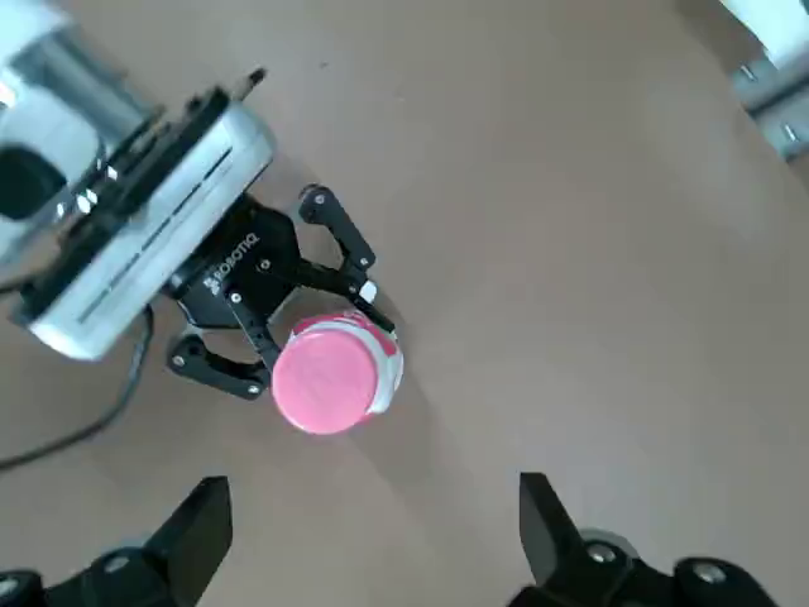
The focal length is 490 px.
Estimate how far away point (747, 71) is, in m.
0.386
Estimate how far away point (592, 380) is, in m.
0.382
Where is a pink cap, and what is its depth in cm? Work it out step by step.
Pixel: (324, 373)
Endpoints: (272, 381), (377, 381)
Span in pixels = 377 - 272 = 105 px
Actual span: about 4.0 cm
Depth = focal length * actual span / span in pixels = 490 * 4.0 / 105 = 18.7 cm
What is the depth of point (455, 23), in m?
0.390
